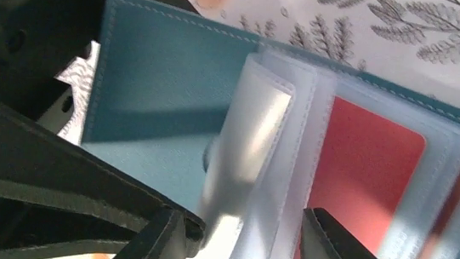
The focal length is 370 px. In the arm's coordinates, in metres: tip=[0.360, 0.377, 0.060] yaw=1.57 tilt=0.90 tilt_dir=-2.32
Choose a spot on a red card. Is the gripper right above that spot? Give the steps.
Red card: at (372, 149)
Where the gripper would land: (270, 222)
Gap right in the image ≈ 0.020 m
Gap up in the image ≈ 0.019 m
Image right, in the arm's axes = (cos(yaw), sin(yaw)) = (cos(1.57), sin(1.57)) = (0.001, 1.000)
Image up, in the arm's axes = (-sin(yaw), cos(yaw)) = (-1.000, 0.001)
Move = gap right × image right + gap up × image up = 0.020 × (0.001, 1.000) + 0.019 × (-1.000, 0.001) = (-0.019, 0.020) m
New position = tip + move = (0.360, 0.377) + (-0.019, 0.020) = (0.341, 0.397) m
Distance to move = √((-0.019)² + 0.020²) = 0.028 m
Lined up (within 0.02 m)? 0.028 ≥ 0.02, so no
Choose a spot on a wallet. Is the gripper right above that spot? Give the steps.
Wallet: at (258, 130)
Where the gripper would land: (270, 222)
Gap right in the image ≈ -0.002 m
Gap up in the image ≈ 0.025 m
Image right, in the arm's axes = (cos(yaw), sin(yaw)) = (cos(1.57), sin(1.57)) = (0.001, 1.000)
Image up, in the arm's axes = (-sin(yaw), cos(yaw)) = (-1.000, 0.001)
Move = gap right × image right + gap up × image up = -0.002 × (0.001, 1.000) + 0.025 × (-1.000, 0.001) = (-0.025, -0.002) m
New position = tip + move = (0.360, 0.377) + (-0.025, -0.002) = (0.335, 0.375) m
Distance to move = √((-0.025)² + (-0.002)²) = 0.025 m
Lined up (within 0.02 m)? 0.025 ≥ 0.02, so no
